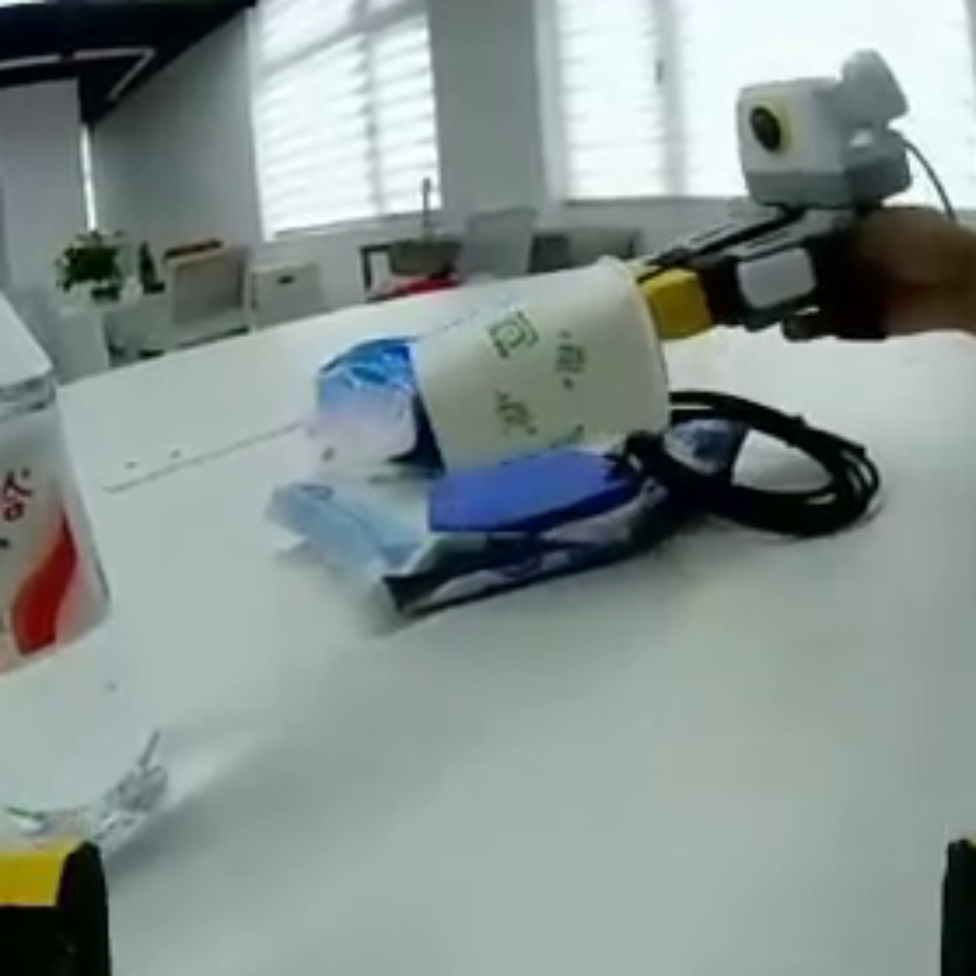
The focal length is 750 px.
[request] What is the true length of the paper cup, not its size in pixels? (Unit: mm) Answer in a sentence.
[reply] Along its longest axis, the paper cup measures 84mm.
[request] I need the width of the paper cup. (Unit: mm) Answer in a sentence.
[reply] The true width of the paper cup is 57mm.
